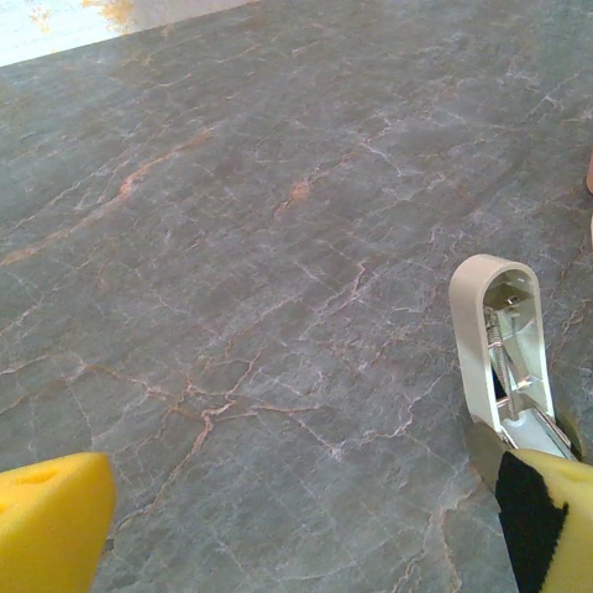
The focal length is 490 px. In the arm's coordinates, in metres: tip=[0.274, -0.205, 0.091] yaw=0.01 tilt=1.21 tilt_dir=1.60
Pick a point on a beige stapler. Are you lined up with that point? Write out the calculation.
Beige stapler: at (505, 347)
Where the gripper would land if it went straight down: (315, 585)
Error right in the image ~ 0.063 m
Error up in the image ~ 0.053 m
Image right, in the arm's axes = (cos(yaw), sin(yaw)) = (cos(0.01), sin(0.01)) = (1.000, 0.010)
Image up, in the arm's axes = (-sin(yaw), cos(yaw)) = (-0.010, 1.000)
Move = error right * image right + error up * image up = 0.063 * (1.000, 0.010) + 0.053 * (-0.010, 1.000) = (0.062, 0.054) m
Target = tip + move = (0.274, -0.205) + (0.062, 0.054) = (0.336, -0.151) m
Length of the move = sqrt(0.062**2 + 0.054**2) = 0.082 m
Lined up (within 0.02 m)? 0.082 >= 0.02, so no
